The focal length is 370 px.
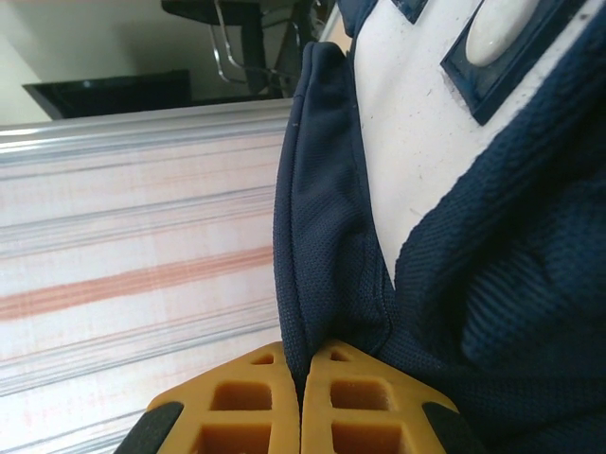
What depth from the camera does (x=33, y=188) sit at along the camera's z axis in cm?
53.3

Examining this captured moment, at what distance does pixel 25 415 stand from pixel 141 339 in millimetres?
170

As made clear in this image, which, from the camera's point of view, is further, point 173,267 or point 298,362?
point 173,267

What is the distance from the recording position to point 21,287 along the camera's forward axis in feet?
1.693

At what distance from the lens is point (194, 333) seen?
0.567 metres

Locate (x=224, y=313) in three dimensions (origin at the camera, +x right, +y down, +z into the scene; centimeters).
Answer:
(-12.6, 13.8, 58.2)

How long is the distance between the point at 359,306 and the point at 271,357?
25mm

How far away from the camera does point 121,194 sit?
0.564 meters

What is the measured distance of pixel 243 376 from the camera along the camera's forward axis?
0.073m

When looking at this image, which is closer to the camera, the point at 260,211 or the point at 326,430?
the point at 326,430

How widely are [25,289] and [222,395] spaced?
589 millimetres

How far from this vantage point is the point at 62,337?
0.522 m

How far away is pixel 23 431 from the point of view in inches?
19.46

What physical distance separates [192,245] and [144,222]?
3.17 inches

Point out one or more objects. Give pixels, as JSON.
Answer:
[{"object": "backpack", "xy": [492, 284]}]

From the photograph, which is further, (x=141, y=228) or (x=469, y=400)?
(x=141, y=228)

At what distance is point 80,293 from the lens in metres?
0.534

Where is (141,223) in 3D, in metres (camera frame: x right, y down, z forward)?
(-0.251, -0.004, 0.567)
